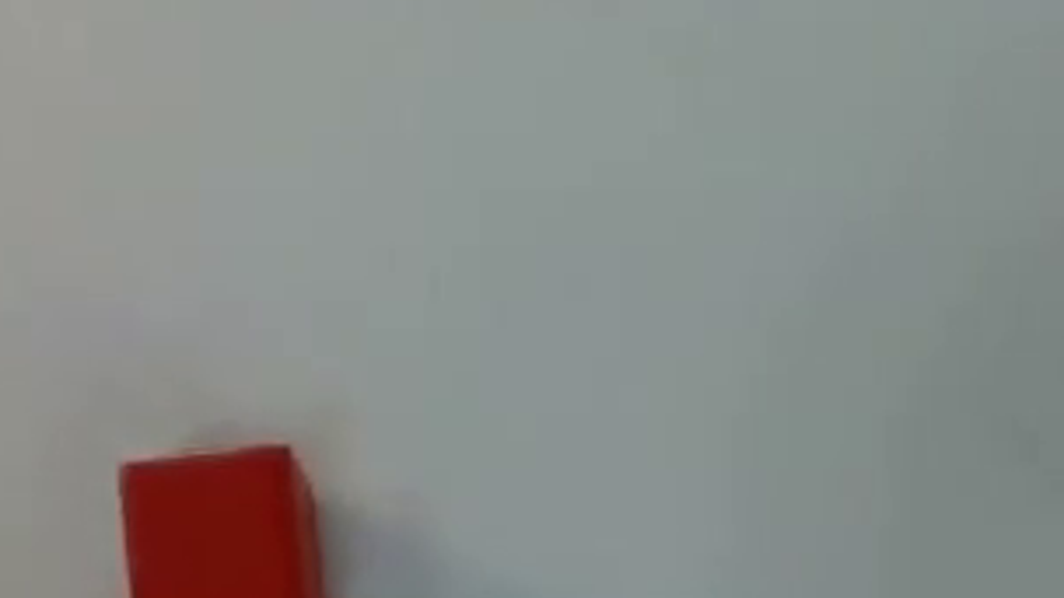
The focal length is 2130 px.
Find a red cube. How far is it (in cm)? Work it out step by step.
Position in the image: (225, 550)
Edge pixels: (126, 564), (317, 541)
Apparent size = sqrt((317 - 126)**2 + (564 - 541)**2) = 192 px
Real size ~ 3.2 cm
Distance from the camera = focal length * real size / apparent size = 2130 * 3.2 / 192 = 35.5 cm
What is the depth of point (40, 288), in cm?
40.0
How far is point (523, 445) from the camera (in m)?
0.396
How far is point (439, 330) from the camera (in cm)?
40.1
